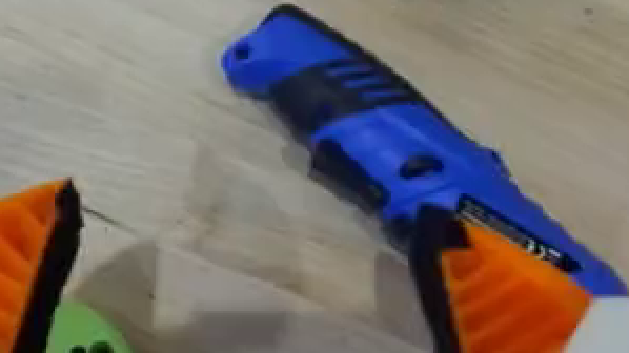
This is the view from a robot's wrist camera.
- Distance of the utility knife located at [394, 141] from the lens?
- 30.2 centimetres
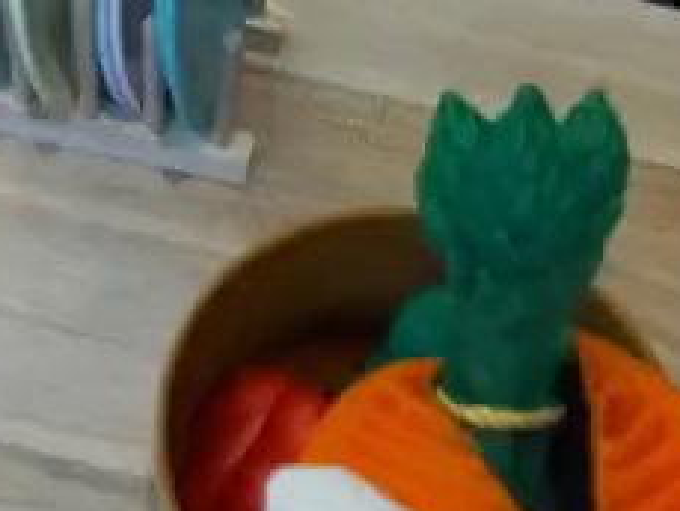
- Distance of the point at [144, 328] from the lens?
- 38.4 centimetres
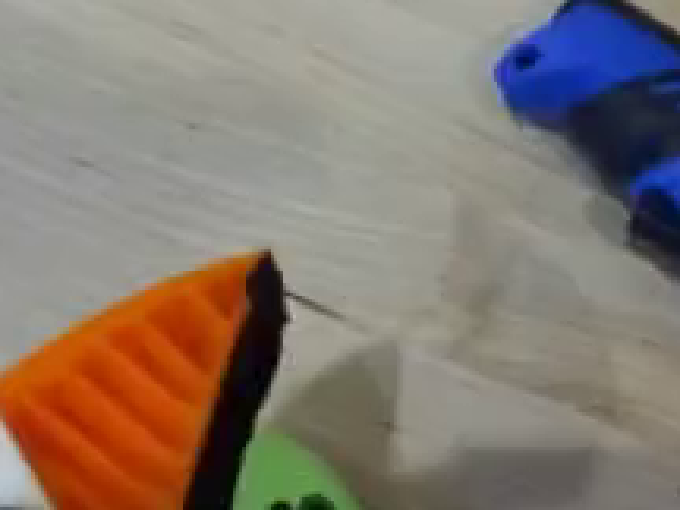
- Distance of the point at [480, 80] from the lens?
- 33.6 centimetres
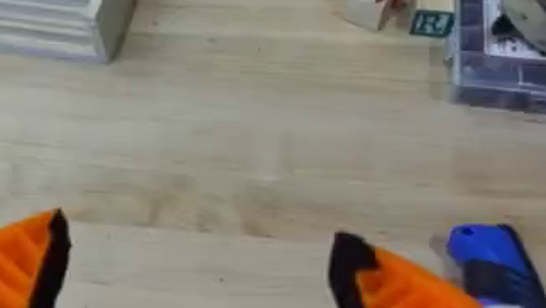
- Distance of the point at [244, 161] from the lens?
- 46.8 centimetres
